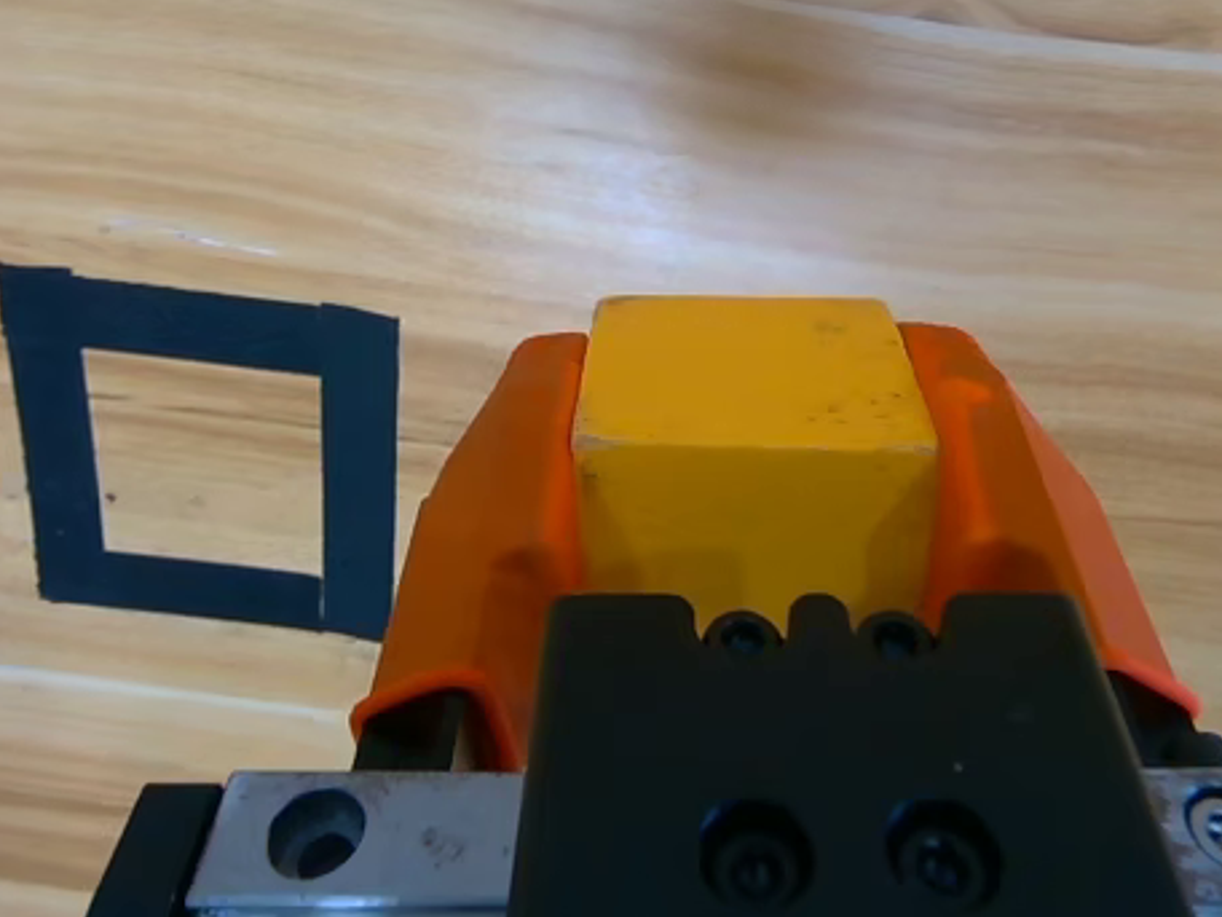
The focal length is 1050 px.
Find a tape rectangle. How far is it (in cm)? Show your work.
Location: (194, 449)
Edges: (22, 430), (394, 476)
Size in pixels = sqrt((394 - 22)^2 + (476 - 430)^2) = 375 px
True size ≈ 10.0 cm
Distance from the camera = focal length * true size / size in pixels = 1050 * 10.0 / 375 = 28.0 cm
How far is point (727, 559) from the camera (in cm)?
12.1
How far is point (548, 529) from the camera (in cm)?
10.3
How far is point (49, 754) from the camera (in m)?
0.321
